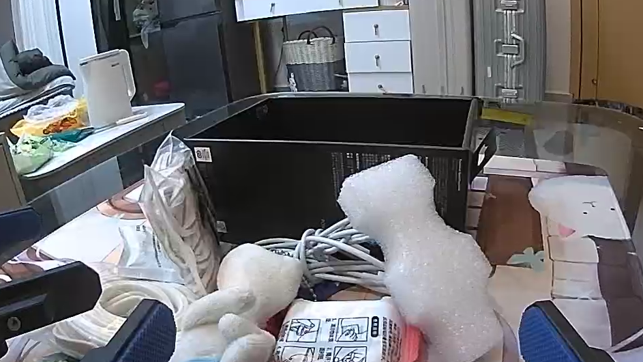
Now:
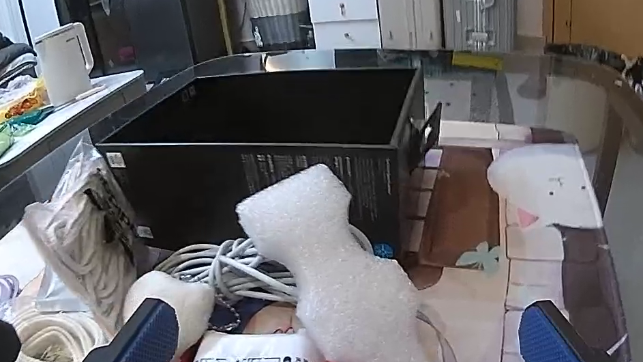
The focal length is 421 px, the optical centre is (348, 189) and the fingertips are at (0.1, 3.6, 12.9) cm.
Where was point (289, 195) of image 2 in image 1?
[389, 173]
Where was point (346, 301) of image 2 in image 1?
[433, 263]
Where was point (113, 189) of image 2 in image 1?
[199, 180]
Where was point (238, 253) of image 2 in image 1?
[325, 235]
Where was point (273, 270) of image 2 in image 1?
[361, 246]
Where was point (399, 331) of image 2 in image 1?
[475, 293]
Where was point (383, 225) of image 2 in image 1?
[452, 217]
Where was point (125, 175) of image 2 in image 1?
[210, 169]
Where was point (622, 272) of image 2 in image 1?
out of view
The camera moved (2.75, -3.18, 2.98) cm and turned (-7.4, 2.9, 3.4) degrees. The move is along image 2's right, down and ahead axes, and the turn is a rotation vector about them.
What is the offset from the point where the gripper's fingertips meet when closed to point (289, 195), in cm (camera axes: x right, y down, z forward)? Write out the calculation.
Match in image 1: (389, 173)
Lens distortion: small
Corrected for the turn = (389, 173) rotated by (7.4, -2.9, -3.4) degrees = (365, 116)
Parallax in y = 116 - 195 = -79 px
Pixels from centre = 116 - 189 = -73 px
Depth = (focal length × move down - pixels from centre × move ahead) / parallax = (421 × (-3.18) - (-73) × 2.98) / (-79) = (-1338.78 - (-217.54)) / (-79) = -1121.24 / (-79) = 14.2 cm
Right of the camera = (x - centre x) × depth / focal length = (289 - 348) × 14.2 / 421 = -2.0 cm
Down from the camera = (y - centre y) × depth / focal length = (195 - 189) × 14.2 / 421 = 0.2 cm
From the fingertips = (right, down, depth) - fingertips = (-2.0, 0.2, 14.2) - (0.1, 3.6, 12.9) = (-2.1, -3.4, 1.3) cm
Between the fingers? no
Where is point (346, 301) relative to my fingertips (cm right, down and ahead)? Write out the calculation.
Match in image 1: (433, 263)
Lens distortion: small
Corrected for the turn = (433, 263) rotated by (7.4, -2.9, -3.4) degrees = (413, 203)
Parallax in y = 203 - 301 = -98 px
Pixels from centre = 203 - 189 = 14 px
Depth = (focal length × move down - pixels from centre × move ahead) / parallax = (421 × (-3.18) - 14 × 2.98) / (-98) = (-1338.78 - 41.72) / (-98) = -1380.5 / (-98) = 14.1 cm
Right of the camera ≈ -0.1 cm
Down from the camera ≈ 3.9 cm
From the fingertips = (right, down, depth) - fingertips = (-0.1, 3.9, 14.1) - (0.1, 3.6, 12.9) = (-0.2, 0.3, 1.2) cm
Between the fingers? maybe
